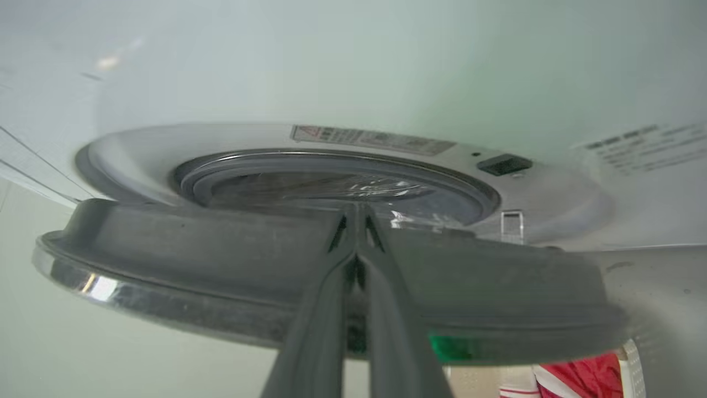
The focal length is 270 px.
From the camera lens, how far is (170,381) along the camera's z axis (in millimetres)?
442

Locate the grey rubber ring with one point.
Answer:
(331, 163)

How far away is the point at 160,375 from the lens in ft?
1.445

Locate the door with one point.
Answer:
(193, 260)
